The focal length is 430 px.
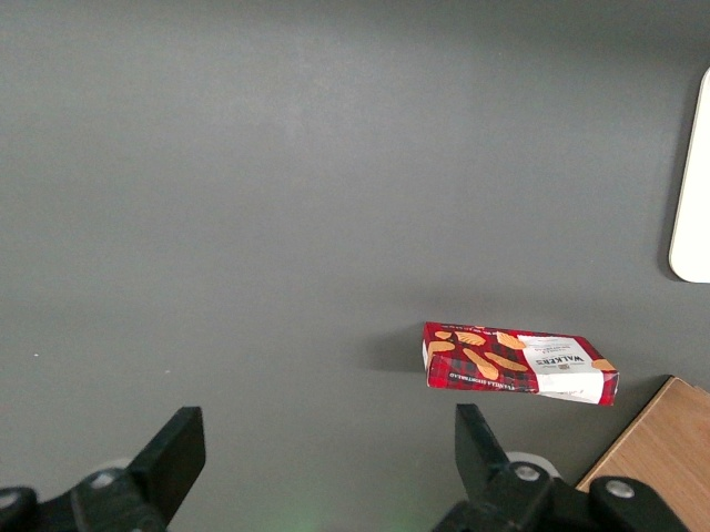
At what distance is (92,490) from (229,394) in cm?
56.1

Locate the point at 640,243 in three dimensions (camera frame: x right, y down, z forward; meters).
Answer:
(0.355, -0.036, 0.537)

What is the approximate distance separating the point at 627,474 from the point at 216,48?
2.433 feet

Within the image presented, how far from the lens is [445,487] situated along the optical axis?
2.089 feet

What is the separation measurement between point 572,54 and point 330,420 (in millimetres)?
568

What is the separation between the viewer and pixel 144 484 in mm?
111

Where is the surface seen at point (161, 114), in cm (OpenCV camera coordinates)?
(-25.1, -20.1, 54.6)

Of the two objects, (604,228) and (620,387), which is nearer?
(604,228)

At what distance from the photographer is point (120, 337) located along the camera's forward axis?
2.045 ft

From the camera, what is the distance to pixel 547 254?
550 millimetres

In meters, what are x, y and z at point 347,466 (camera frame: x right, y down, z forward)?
(-0.016, 0.291, 0.642)

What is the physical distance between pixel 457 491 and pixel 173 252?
1.762 feet

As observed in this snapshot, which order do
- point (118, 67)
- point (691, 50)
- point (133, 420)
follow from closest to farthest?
point (691, 50), point (118, 67), point (133, 420)

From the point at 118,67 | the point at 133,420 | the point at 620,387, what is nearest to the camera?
the point at 118,67

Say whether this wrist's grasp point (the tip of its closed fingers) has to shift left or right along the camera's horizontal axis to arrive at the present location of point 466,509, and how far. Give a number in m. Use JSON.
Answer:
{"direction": "right", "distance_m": 0.033}

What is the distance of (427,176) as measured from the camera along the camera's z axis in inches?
21.25

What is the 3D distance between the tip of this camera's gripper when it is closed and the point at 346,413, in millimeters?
484

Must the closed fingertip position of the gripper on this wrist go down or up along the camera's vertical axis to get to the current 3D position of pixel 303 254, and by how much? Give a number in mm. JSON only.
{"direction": "up", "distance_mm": 76}

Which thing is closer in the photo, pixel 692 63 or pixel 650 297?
pixel 692 63

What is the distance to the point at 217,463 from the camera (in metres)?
0.66

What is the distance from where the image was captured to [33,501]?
3.91 inches

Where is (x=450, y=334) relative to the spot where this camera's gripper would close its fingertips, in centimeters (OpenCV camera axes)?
(13.0, 2.7, 38.3)

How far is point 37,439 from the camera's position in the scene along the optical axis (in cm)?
67.6

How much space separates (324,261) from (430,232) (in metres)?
0.14

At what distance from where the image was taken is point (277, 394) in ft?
2.05

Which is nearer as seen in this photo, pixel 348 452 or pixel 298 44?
pixel 298 44

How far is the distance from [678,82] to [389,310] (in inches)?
17.06
